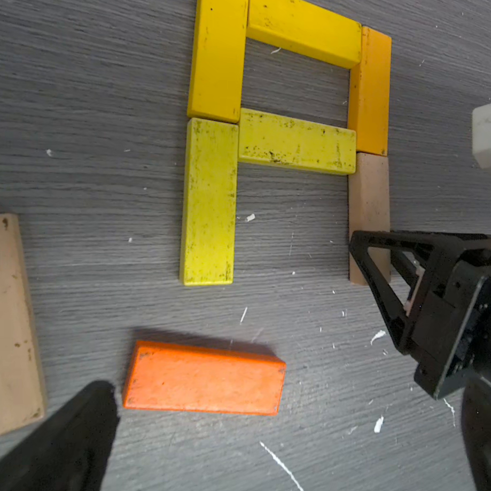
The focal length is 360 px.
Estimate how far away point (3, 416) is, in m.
0.155
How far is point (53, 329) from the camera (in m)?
0.178
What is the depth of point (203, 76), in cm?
20.9
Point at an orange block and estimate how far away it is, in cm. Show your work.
Pixel: (182, 378)
Endpoints: (130, 374), (282, 391)
Size in pixels = sqrt((282 - 130)**2 + (391 - 374)**2) = 153 px
Physical size ~ 8.8 cm
Distance from the camera = focal length * physical size / size in pixels = 360 * 8.8 / 153 = 20.7 cm
